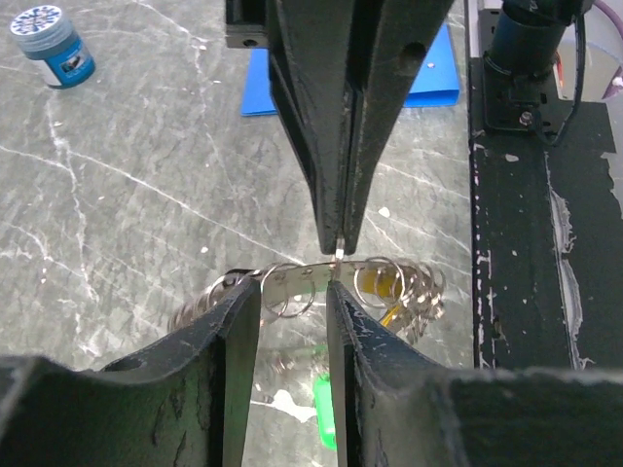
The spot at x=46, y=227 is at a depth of 398 millimeters.
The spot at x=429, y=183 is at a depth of 381 millimeters.
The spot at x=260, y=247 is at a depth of 362 millimeters.
